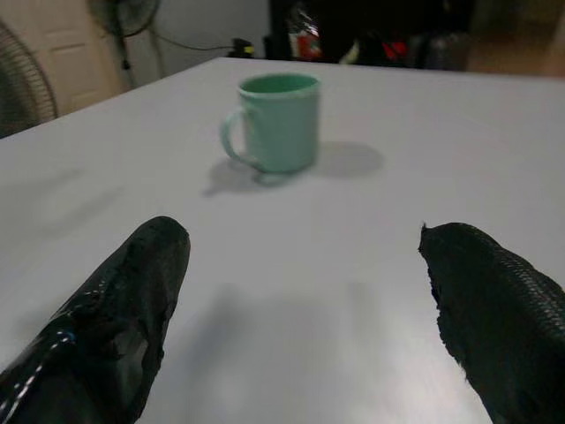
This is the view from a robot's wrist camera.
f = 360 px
Can the hand, opened 6 cm, get around the mug? Write 1 for yes and 0 for no. 0
